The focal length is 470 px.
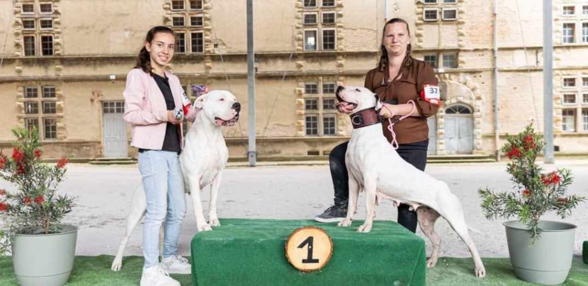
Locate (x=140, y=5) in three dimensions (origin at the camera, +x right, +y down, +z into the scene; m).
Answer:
(-4.61, -4.14, 14.16)

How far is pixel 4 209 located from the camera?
104 inches

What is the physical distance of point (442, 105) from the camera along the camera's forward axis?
14.1 m

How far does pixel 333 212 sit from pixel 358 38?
11.8m

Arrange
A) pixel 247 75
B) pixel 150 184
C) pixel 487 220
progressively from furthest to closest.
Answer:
pixel 247 75
pixel 487 220
pixel 150 184

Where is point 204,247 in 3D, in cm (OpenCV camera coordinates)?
(-44, 51, 229)

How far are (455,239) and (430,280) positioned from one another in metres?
1.54

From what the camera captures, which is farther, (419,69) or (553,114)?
(553,114)

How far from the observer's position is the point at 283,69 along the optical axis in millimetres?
14125

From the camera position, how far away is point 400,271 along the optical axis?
2309mm

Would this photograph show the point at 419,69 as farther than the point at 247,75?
No

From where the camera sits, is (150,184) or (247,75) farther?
(247,75)

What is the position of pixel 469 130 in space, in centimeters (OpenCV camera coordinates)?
(523, -38, 1402)

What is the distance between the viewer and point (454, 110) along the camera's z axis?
46.5 ft

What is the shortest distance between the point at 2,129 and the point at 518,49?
15.7m

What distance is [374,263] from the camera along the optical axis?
7.57 feet

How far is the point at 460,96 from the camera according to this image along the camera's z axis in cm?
1403

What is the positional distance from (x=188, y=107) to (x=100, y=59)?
41.6 feet

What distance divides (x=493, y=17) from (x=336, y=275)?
45.1 feet

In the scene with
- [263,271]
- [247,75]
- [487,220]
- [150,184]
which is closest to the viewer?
[263,271]

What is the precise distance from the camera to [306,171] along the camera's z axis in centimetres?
1120

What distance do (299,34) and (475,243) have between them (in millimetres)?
11055

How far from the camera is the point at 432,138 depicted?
13945mm
